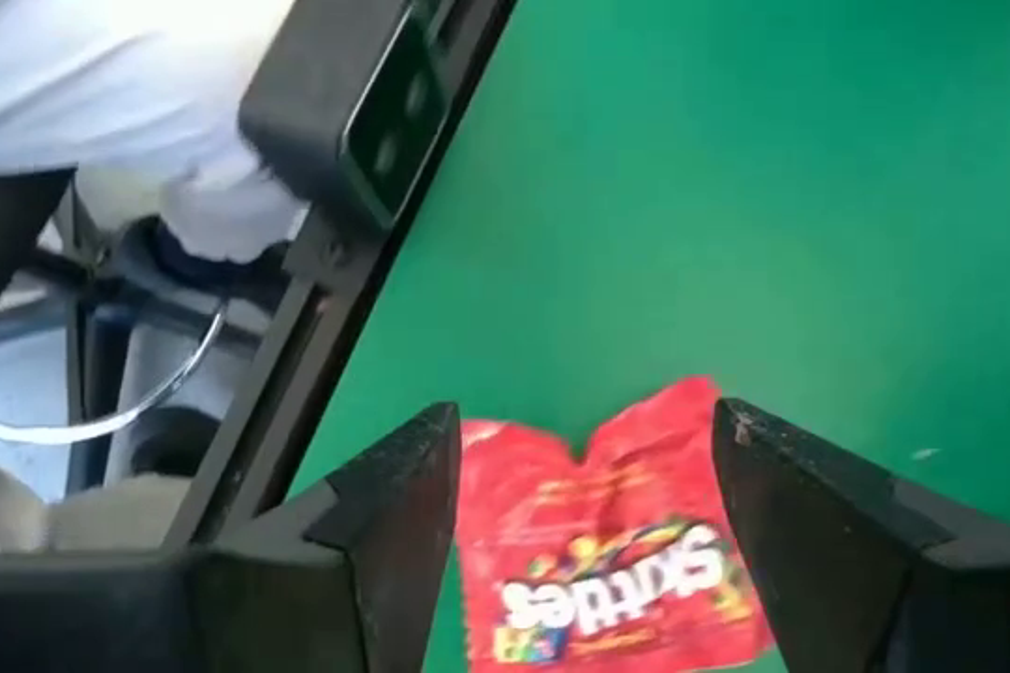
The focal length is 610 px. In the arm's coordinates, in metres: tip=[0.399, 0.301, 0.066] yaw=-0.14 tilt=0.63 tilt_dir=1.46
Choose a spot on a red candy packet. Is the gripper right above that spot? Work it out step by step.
Red candy packet: at (612, 552)
Going straight down, the gripper lands at: (570, 456)
Gap right in the picture ≈ 0.010 m
Gap up in the picture ≈ -0.024 m
Picture right, in the arm's axes = (cos(yaw), sin(yaw)) = (cos(-0.14), sin(-0.14)) = (0.990, -0.140)
Picture up, in the arm's axes = (-sin(yaw), cos(yaw)) = (0.140, 0.990)
Move = gap right · picture right + gap up · picture up = 0.010 · (0.990, -0.140) + (-0.024) · (0.140, 0.990) = (0.007, -0.025) m
New position = tip + move = (0.399, 0.301) + (0.007, -0.025) = (0.406, 0.276) m
Distance to move = √(0.007² + (-0.025)²) = 0.026 m
Lined up (within 0.02 m)? 0.026 ≥ 0.02, so no
